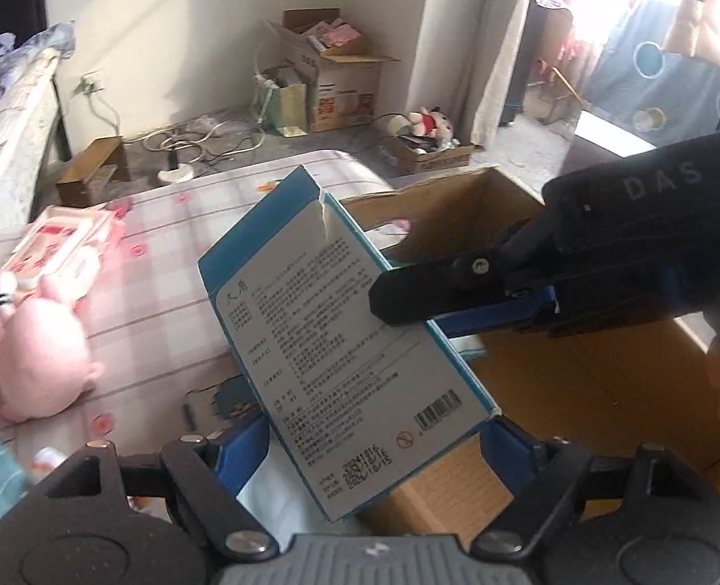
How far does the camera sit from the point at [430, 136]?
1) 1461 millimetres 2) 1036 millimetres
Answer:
1) 1461 millimetres
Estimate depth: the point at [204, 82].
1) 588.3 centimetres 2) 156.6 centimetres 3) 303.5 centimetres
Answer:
2) 156.6 centimetres
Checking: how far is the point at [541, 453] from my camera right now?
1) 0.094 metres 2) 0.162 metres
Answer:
1) 0.094 metres
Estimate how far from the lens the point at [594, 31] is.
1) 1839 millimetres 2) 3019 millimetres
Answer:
1) 1839 millimetres
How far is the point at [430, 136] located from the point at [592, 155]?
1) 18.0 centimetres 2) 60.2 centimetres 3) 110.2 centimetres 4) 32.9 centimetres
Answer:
2) 60.2 centimetres
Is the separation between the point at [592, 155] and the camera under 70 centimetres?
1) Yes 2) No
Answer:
2) No
